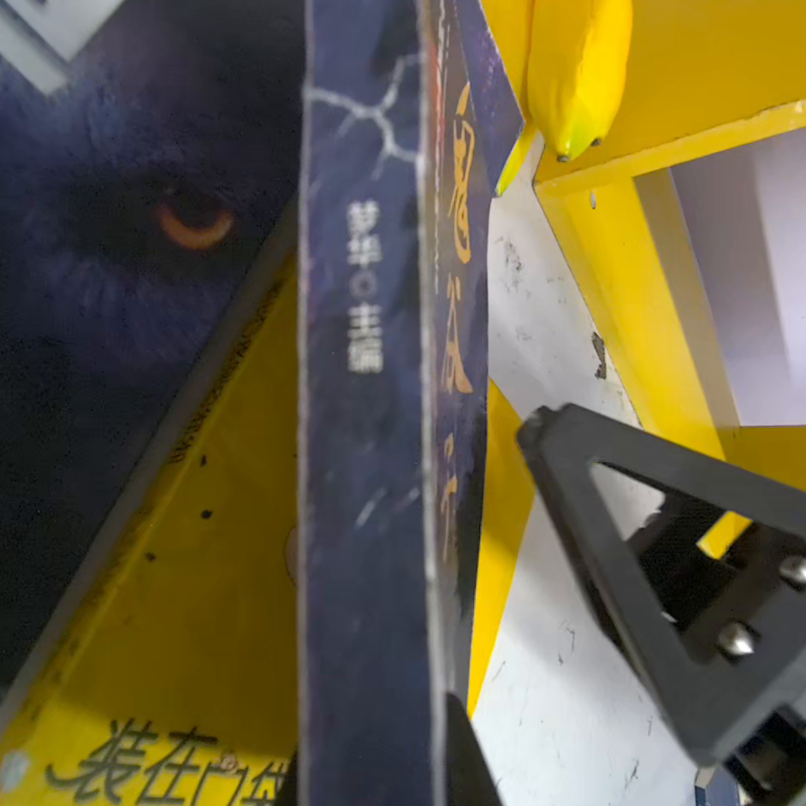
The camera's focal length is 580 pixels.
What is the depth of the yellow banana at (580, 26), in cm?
22.0
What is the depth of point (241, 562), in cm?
14.3
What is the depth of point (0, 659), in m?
0.104
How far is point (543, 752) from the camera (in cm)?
28.8
